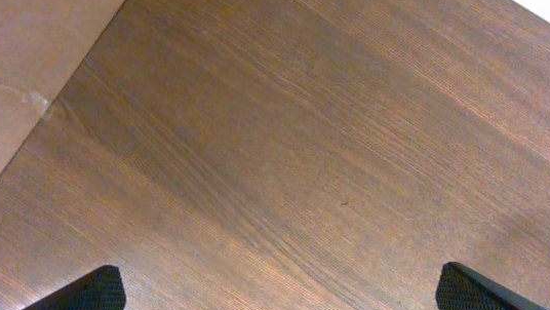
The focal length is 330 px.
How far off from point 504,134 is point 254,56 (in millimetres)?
311

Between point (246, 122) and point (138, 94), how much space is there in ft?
0.45

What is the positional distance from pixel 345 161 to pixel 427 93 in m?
0.13

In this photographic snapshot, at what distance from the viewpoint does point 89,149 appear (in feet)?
1.32

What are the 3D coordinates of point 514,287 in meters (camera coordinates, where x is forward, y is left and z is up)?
(0.364, -0.273, -0.151)

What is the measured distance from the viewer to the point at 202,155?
0.40 m

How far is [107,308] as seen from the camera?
0.09 meters

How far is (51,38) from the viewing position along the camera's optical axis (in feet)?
1.38

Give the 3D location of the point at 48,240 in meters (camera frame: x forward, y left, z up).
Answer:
(0.392, 0.265, -0.101)

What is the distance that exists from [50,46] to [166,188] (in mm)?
230

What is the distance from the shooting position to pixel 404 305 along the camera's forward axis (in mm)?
367

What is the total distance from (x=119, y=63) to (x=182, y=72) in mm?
79

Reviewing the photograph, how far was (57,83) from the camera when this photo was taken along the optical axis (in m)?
0.41

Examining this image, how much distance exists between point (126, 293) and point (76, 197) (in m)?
0.13

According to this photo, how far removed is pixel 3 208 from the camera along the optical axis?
1.307 feet

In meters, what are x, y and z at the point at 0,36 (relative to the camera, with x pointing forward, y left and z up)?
(0.423, 0.340, 0.147)

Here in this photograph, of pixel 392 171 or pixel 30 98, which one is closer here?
pixel 392 171

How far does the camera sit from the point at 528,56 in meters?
0.39

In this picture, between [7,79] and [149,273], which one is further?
[7,79]

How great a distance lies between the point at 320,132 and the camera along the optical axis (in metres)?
0.39
